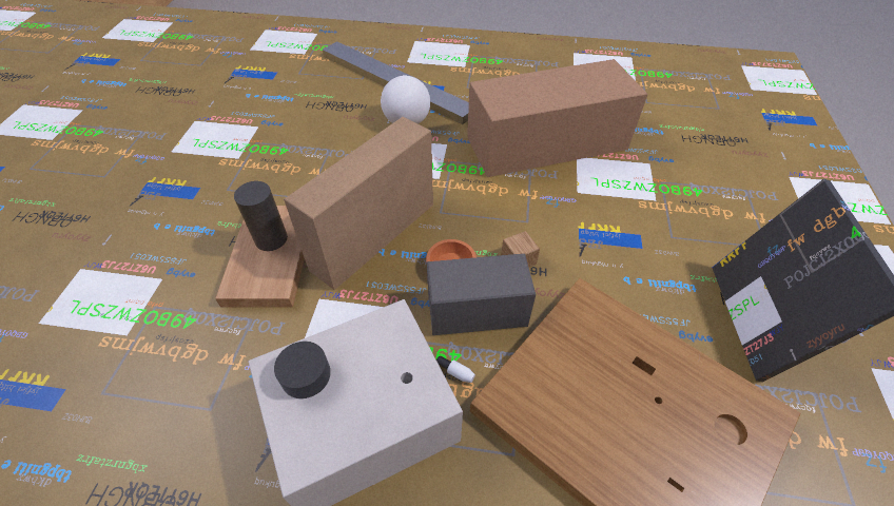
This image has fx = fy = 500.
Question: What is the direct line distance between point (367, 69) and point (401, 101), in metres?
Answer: approx. 0.163 m

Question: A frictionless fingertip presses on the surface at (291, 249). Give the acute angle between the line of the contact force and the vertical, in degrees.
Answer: approx. 0°

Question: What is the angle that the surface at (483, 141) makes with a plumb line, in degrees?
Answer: approx. 0°

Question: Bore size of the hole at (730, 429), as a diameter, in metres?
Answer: approx. 0.025 m

